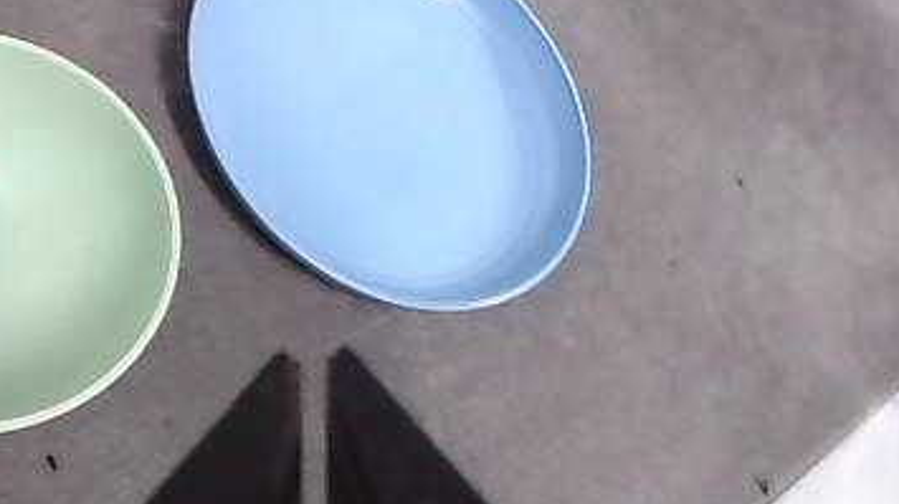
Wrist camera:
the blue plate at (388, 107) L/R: Right.
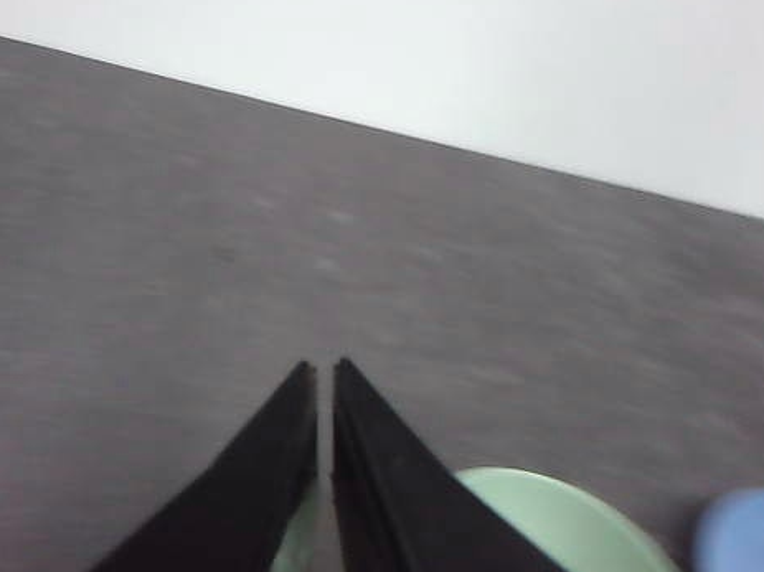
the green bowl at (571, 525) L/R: Right.
